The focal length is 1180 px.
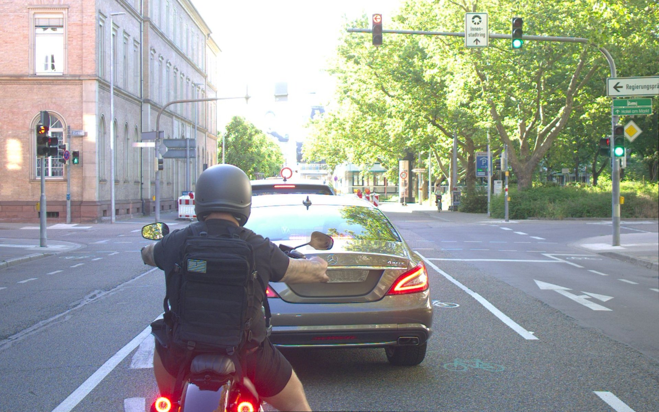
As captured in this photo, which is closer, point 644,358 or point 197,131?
point 644,358

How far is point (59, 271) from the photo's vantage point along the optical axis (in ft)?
71.1

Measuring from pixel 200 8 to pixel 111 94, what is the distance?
99.5 ft

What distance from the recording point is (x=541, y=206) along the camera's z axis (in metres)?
54.5

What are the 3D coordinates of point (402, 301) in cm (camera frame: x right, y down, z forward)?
(57, 75, 885)

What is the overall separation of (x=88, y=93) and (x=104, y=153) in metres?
2.55

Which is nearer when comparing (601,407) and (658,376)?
(601,407)

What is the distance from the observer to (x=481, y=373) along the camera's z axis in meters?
9.76

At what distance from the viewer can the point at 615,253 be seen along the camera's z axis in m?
27.5

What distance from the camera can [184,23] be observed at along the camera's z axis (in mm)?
71405

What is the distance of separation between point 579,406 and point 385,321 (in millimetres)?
1517

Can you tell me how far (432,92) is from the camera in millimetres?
70049

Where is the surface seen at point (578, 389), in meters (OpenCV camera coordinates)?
(1.91, 1.42, 8.95)

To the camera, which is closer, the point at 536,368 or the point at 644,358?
the point at 536,368

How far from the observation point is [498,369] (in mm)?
9861

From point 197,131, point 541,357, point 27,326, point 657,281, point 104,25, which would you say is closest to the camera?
point 541,357

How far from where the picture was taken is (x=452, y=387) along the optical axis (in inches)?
353

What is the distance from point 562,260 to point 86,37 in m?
28.8

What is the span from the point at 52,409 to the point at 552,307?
8.45 meters

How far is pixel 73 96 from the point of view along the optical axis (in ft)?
159

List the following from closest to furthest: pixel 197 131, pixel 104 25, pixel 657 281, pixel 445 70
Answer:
pixel 657 281, pixel 104 25, pixel 445 70, pixel 197 131

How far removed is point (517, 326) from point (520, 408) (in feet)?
15.9

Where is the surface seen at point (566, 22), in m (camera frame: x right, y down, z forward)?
(10.46, -7.77, 51.35)
